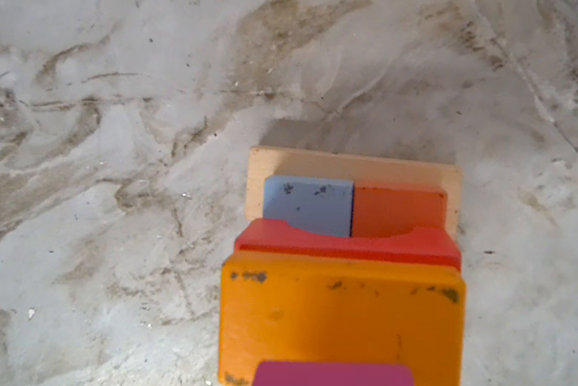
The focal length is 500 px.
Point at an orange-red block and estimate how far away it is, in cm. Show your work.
Pixel: (424, 246)
Endpoints: (244, 231), (457, 249)
Span in pixels = √((457 - 244)² + (249 - 231)²) = 214 px
Actual span ≈ 5.8 cm
Distance = focal length · actual span / span in pixels = 500 · 5.8 / 214 = 13.6 cm
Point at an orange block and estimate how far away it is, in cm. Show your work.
Pixel: (301, 307)
Endpoints: (220, 317), (461, 336)
Span in pixels = √((461 - 220)² + (336 - 317)²) = 242 px
Actual span ≈ 5.6 cm
Distance = focal length · actual span / span in pixels = 500 · 5.6 / 242 = 11.6 cm
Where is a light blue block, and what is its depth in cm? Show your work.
Pixel: (310, 202)
Endpoints: (264, 202), (352, 209)
Span in pixels = √((352 - 264)² + (209 - 202)²) = 88 px
Actual span ≈ 2.8 cm
Distance = focal length · actual span / span in pixels = 500 · 2.8 / 88 = 15.9 cm
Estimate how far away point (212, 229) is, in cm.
19.2
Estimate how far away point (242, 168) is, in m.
0.190
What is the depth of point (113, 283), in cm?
19.7
